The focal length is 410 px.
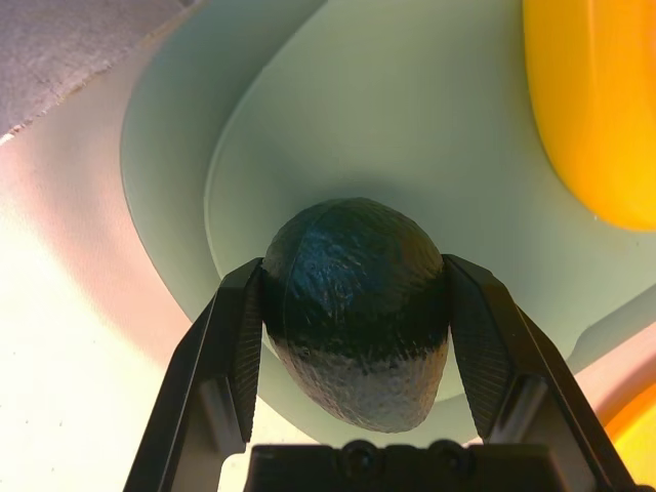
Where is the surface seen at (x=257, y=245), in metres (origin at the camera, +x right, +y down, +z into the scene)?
(-0.024, 0.000, 0.152)

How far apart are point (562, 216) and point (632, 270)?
44 mm

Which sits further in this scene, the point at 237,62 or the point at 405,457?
the point at 237,62

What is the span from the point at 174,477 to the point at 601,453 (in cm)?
7.0

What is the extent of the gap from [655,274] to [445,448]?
0.168m

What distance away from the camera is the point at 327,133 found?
0.459 feet

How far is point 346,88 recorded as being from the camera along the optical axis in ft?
0.446

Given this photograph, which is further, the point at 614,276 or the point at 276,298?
the point at 614,276

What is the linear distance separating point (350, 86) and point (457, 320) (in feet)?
0.272

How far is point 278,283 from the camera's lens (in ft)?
0.364

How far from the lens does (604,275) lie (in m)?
0.170

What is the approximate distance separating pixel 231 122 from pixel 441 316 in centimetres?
9.3

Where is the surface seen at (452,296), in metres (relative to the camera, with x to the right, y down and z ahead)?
(0.037, 0.015, 0.115)

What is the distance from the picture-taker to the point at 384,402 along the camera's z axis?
0.359 feet

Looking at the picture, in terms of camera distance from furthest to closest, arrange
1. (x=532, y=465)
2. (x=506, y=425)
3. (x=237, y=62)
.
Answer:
(x=237, y=62) > (x=506, y=425) > (x=532, y=465)

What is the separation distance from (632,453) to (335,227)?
20.6 centimetres

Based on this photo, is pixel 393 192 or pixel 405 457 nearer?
pixel 405 457

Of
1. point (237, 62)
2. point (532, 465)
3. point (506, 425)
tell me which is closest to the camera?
point (532, 465)

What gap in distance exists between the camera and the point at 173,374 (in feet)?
0.266

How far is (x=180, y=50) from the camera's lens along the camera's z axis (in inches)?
5.23

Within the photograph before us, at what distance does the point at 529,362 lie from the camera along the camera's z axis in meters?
0.082

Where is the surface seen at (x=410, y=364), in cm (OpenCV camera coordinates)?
(2.3, 3.2, 10.7)

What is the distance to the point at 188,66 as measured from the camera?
0.133m
